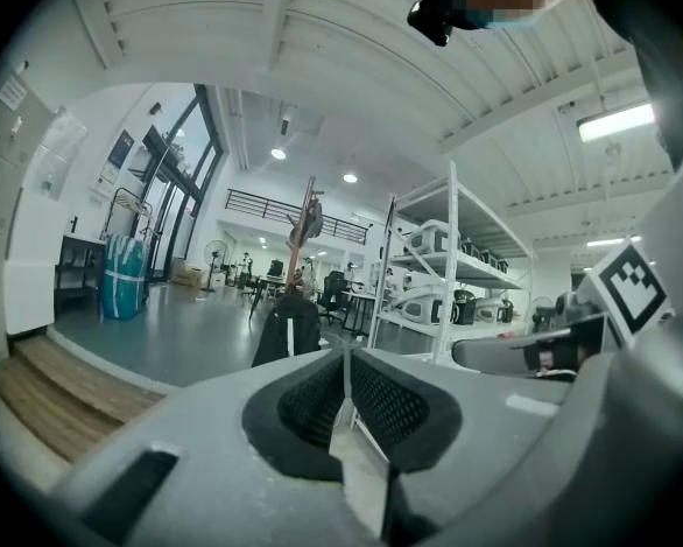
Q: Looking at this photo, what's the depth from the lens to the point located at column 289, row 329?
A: 0.77 metres
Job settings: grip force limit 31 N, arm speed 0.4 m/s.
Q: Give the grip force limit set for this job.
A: 31 N
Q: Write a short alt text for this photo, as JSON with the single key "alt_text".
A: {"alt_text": "Wide-angle view from a gripper in a bright workshop with white shelving, tall windows and an upper-level railing."}
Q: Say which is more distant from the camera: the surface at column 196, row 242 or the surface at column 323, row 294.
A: The surface at column 196, row 242
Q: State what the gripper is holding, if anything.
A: The gripper doesn't appear to be holding anything.
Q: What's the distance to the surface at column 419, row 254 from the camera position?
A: 1.03 metres
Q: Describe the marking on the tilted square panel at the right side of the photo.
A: It has a black-and-white blocky square pattern, like a fiducial marker.
